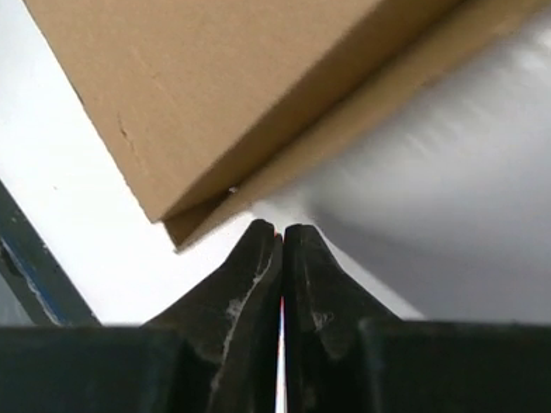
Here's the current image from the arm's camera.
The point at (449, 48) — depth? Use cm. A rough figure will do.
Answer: 9
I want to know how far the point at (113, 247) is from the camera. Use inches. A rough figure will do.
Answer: 11
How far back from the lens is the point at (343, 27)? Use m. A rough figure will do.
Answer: 0.09
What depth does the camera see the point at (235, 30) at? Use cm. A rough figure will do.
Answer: 11
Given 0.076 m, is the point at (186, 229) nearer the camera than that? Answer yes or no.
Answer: No
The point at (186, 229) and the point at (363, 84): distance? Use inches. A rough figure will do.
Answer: 3
